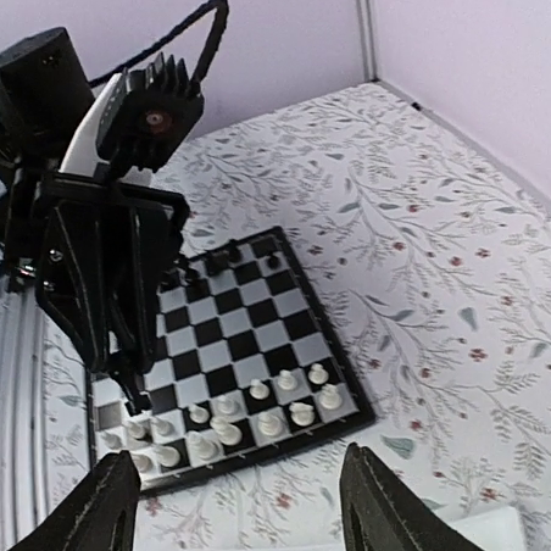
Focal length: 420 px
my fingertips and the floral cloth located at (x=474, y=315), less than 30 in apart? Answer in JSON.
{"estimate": true}
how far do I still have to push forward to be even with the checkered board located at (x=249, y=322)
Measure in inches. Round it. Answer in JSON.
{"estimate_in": 12}
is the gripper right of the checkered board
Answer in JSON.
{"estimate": false}
